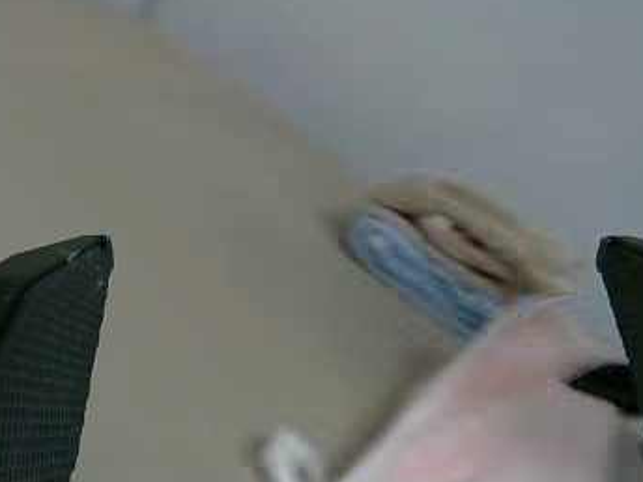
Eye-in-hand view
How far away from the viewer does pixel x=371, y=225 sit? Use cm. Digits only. 55
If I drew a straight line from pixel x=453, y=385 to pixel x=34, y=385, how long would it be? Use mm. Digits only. 345
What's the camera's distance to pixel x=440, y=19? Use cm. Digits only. 81
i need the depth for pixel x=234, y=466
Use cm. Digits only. 26
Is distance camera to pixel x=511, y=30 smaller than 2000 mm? yes
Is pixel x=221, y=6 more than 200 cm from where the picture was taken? no
